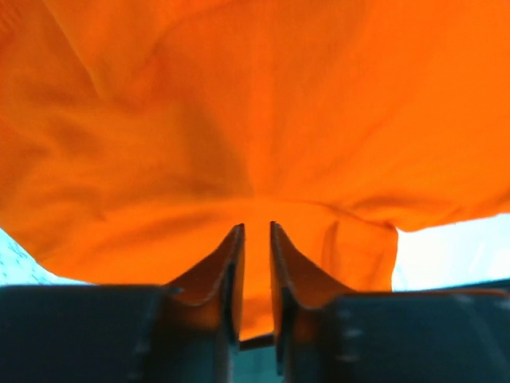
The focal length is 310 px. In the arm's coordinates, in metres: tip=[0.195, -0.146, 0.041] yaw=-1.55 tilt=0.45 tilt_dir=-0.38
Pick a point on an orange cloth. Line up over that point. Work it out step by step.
Orange cloth: at (165, 123)
Where the gripper would land: (246, 201)
Error right in the image ~ -0.038 m
Error up in the image ~ 0.048 m
Image right, in the arm's axes = (cos(yaw), sin(yaw)) = (cos(-1.55), sin(-1.55)) = (0.021, -1.000)
Image up, in the arm's axes = (-sin(yaw), cos(yaw)) = (1.000, 0.021)
Move = error right * image right + error up * image up = -0.038 * (0.021, -1.000) + 0.048 * (1.000, 0.021) = (0.047, 0.039) m
Goal = tip + move = (0.195, -0.146) + (0.047, 0.039) = (0.242, -0.107) m
Length of the move = sqrt(0.047**2 + 0.039**2) = 0.061 m
Lined up before moving (within 0.02 m)? 0.061 >= 0.02, so no
